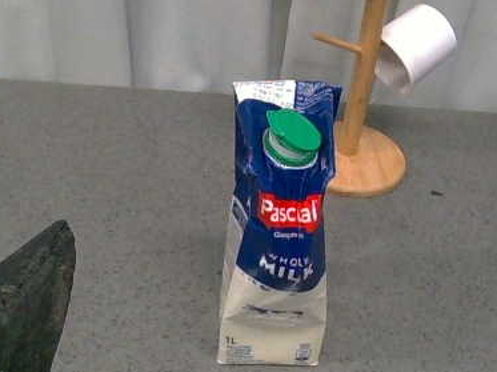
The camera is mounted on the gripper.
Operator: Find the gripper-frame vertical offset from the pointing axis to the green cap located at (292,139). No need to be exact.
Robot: It's 0.07 metres down in the gripper's frame.
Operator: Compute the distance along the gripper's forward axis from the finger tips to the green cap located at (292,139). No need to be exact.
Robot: 0.17 metres ahead.
